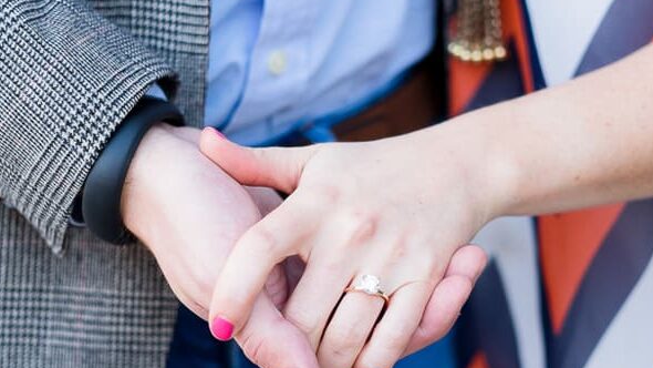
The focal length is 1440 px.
Estimate how far from the lens the black wristband is. Answer: 26.3 inches.
Could you check which is nearer to the camera, point 580,173 or point 473,64? Answer: Point 580,173.
Is the camera more than 60 inches away from point 356,65? Write 1 for yes and 0 for no. Answer: 0
Tell me the distance from the viewpoint to point 299,104. Answer: 31.0 inches.
distance point 356,65 and the black wristband at 117,169 Answer: 7.0 inches.
